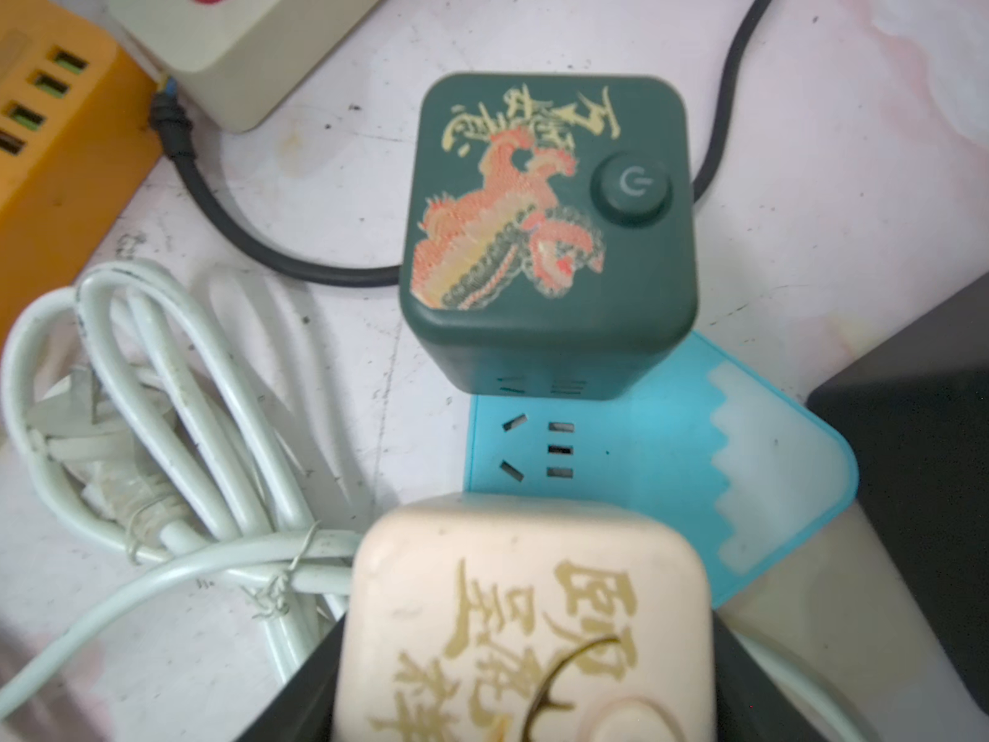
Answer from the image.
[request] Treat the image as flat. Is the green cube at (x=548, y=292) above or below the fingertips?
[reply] above
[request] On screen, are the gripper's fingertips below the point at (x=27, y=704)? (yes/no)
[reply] no
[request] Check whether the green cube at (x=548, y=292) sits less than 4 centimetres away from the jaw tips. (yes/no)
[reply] no
